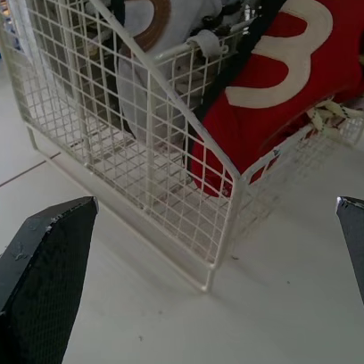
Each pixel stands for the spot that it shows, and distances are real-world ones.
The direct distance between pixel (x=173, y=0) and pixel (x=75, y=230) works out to 0.15 m.
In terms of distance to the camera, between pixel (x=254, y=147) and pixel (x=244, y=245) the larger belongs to pixel (x=244, y=245).
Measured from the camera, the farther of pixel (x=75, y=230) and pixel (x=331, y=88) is pixel (x=331, y=88).
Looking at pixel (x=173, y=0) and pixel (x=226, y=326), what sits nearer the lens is pixel (x=173, y=0).
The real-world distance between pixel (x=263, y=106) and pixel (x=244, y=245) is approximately 0.11 m.
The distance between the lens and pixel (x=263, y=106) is 0.20 m.
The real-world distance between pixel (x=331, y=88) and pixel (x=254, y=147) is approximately 0.06 m.
